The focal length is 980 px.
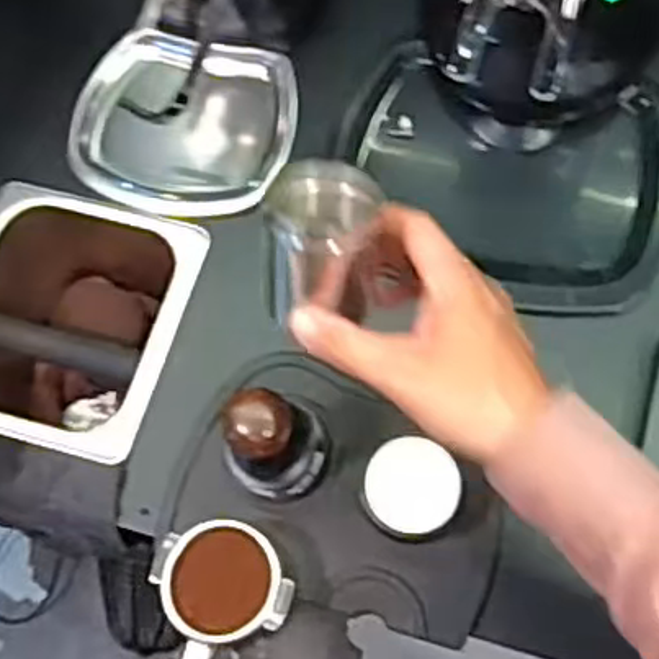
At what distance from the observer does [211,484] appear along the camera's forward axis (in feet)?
2.11

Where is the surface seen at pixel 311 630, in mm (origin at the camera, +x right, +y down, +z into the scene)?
(-25, 447, 1497)

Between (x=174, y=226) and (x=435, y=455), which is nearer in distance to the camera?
(x=435, y=455)

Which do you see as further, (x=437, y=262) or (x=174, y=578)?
(x=174, y=578)

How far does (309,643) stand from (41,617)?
42.0cm

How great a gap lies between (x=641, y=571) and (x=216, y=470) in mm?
312

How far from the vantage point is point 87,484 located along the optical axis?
65.8 cm

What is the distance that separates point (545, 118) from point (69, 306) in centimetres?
40.7

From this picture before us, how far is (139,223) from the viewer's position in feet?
2.34

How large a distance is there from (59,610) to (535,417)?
1292mm

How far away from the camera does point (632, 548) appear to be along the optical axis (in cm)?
41.2

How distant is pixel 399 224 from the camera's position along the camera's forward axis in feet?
1.62

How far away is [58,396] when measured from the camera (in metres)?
0.78

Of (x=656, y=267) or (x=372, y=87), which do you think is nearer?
(x=656, y=267)

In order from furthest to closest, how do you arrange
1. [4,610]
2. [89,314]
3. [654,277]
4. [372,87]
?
[4,610] > [89,314] > [372,87] > [654,277]

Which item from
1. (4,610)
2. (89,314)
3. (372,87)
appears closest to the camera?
(372,87)

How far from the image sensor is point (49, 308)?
2.647 feet

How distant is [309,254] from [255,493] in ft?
0.67

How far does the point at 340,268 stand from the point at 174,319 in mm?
225

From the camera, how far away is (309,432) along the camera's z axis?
0.61 m

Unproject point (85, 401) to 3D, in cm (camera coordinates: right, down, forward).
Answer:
(-18.7, 5.5, 77.7)

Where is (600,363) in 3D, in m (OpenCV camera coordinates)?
(0.184, 0.023, 0.656)

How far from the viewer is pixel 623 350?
65.2 centimetres
